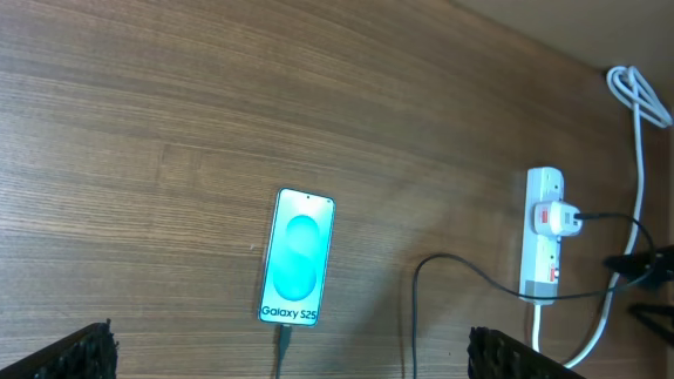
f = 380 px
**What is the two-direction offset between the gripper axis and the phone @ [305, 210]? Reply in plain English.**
It's 6 millimeters right and 113 millimeters down in the gripper's frame.

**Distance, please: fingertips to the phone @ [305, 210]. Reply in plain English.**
Around 331 millimeters to the phone @ [305, 210].

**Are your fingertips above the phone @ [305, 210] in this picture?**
No.

